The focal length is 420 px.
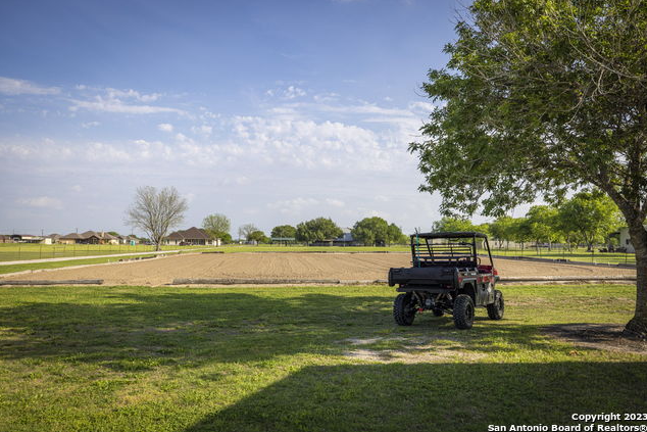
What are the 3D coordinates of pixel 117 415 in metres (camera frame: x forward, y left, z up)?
(5.22, 2.56, -2.48)

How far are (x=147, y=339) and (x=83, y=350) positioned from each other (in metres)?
1.35

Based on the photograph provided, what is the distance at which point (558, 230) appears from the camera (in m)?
67.3

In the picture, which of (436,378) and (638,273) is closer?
(436,378)

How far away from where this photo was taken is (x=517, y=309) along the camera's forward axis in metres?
14.5

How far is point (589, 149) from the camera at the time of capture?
8.05 meters

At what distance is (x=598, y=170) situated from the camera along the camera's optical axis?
9.23 metres

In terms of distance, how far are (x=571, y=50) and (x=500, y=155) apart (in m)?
2.39

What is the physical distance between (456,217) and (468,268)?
1.69 metres

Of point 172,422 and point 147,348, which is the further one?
point 147,348

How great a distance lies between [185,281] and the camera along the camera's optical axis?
2213 cm

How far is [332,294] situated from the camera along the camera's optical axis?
18.3m

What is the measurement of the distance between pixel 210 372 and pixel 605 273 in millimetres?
31686

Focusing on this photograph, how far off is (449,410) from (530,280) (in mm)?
19939

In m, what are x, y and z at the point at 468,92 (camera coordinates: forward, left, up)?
(9.84, -3.42, 2.90)

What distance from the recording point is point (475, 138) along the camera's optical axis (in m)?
10.2

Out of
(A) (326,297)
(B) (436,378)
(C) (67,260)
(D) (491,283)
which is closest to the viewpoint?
(B) (436,378)

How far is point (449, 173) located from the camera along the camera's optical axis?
11.3 m

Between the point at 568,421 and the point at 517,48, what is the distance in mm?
7127

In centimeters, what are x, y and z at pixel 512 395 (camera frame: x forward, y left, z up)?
(576, -261, -248)

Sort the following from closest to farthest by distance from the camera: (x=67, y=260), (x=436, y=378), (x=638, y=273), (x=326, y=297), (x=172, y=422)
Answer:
(x=172, y=422) < (x=436, y=378) < (x=638, y=273) < (x=326, y=297) < (x=67, y=260)

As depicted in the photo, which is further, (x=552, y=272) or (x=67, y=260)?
(x=67, y=260)

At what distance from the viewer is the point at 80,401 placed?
5.68 meters
